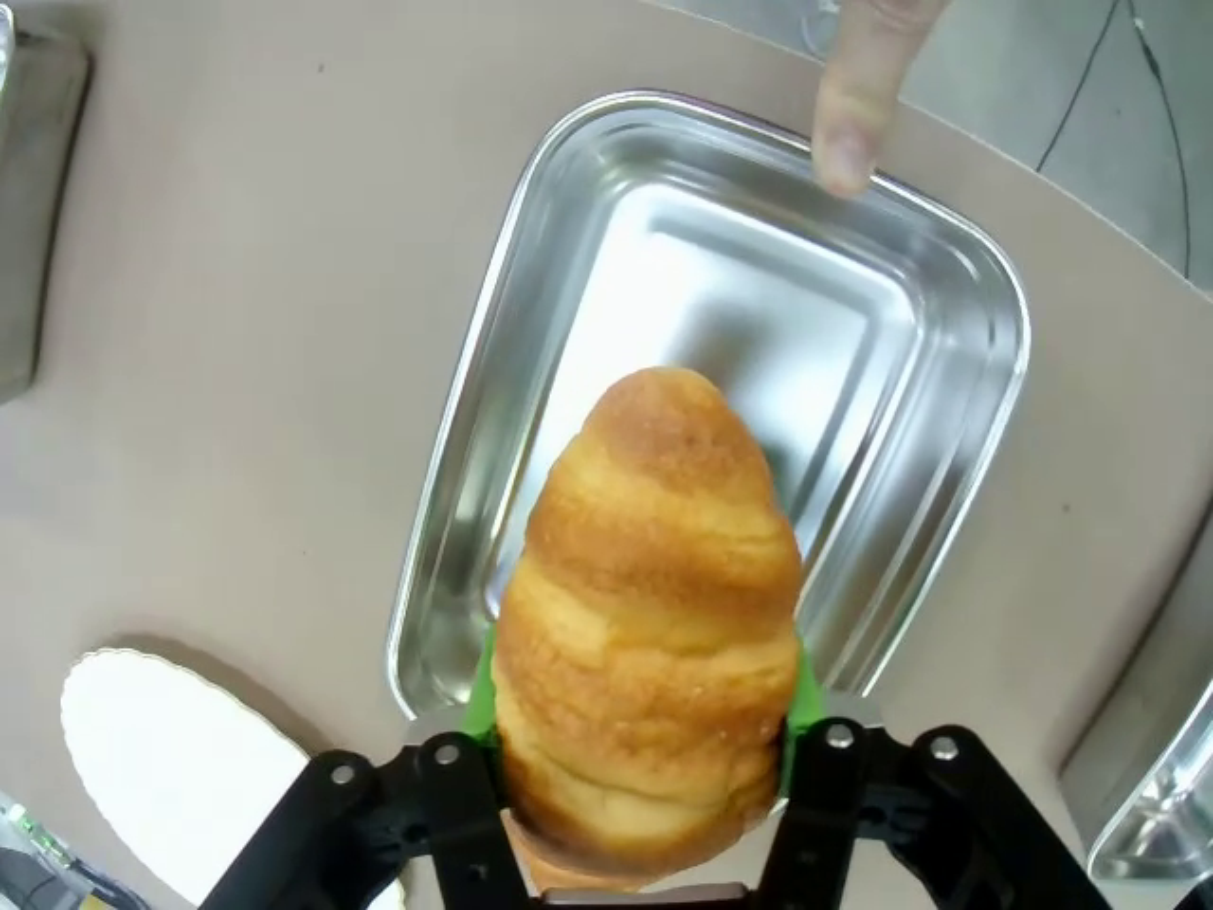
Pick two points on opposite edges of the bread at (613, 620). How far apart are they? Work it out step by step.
True span ≈ 5.0 cm
Edge pixels: (503, 602), (798, 651)
Span in the image = √((798 − 503)² + (651 − 602)²) = 299 px
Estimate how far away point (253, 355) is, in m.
0.220
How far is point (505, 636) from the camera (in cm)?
10.8
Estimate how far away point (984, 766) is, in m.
0.087
